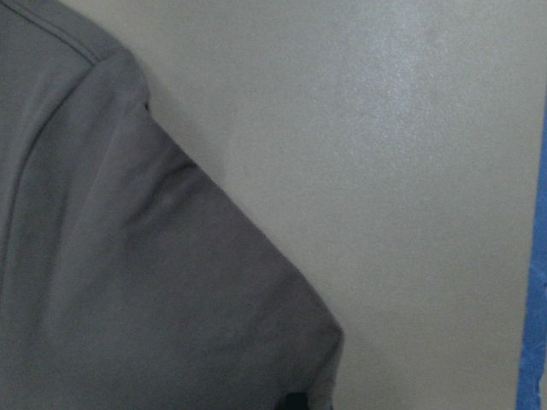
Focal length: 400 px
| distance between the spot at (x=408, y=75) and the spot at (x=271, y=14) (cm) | 6.9 |
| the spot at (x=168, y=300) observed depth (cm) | 17.0 |
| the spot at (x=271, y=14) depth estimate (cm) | 18.4 |
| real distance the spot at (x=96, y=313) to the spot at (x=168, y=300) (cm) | 3.2 |
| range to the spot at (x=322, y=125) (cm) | 17.7 |
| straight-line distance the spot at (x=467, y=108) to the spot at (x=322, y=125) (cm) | 6.4 |
